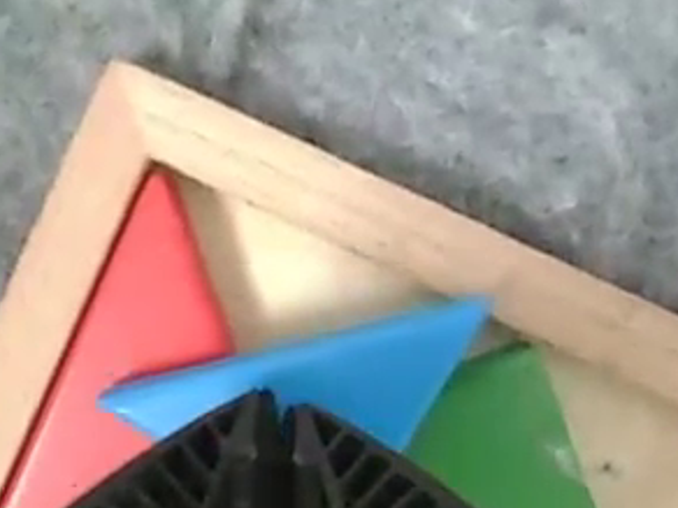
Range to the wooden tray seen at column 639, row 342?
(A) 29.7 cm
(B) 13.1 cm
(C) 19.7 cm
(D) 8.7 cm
(B)

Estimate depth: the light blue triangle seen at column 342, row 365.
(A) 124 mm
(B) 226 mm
(A)

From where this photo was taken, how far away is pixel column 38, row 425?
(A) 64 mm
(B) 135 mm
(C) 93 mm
(B)

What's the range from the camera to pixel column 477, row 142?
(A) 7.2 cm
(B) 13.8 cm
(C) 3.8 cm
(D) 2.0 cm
(B)

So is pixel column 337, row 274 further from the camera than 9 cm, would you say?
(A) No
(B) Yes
(B)

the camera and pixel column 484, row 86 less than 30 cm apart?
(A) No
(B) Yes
(B)

